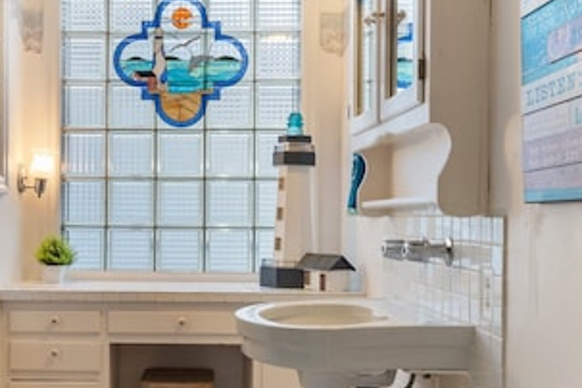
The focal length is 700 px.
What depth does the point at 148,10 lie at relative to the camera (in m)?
3.10

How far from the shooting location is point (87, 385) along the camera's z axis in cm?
248

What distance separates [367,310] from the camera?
2011mm

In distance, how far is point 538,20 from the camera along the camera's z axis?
4.23 ft

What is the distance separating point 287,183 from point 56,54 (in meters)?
1.14

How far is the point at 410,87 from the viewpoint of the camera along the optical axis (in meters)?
1.70

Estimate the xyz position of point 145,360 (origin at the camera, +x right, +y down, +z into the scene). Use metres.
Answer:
(-0.63, 0.71, 2.94)

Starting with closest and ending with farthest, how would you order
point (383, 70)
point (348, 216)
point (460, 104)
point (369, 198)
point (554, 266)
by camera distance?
point (554, 266)
point (460, 104)
point (383, 70)
point (369, 198)
point (348, 216)

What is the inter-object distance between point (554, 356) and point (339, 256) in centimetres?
147

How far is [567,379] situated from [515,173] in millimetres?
409

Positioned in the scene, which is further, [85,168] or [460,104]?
[85,168]

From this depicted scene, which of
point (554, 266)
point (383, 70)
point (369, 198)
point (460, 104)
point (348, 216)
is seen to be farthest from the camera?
point (348, 216)

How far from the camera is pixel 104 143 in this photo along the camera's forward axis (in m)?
3.04

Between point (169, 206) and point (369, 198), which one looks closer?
point (369, 198)

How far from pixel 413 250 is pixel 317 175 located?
1.19m

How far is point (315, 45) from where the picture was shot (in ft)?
10.1

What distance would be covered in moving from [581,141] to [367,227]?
4.96 ft

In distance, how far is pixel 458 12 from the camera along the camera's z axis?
1581mm

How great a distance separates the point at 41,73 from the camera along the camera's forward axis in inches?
115

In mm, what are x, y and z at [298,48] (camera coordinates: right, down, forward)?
(22, -631, 3146)

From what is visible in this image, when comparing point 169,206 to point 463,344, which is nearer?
point 463,344

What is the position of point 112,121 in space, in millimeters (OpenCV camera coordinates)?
(-792, -320, 3047)

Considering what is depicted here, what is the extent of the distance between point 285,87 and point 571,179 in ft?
6.83
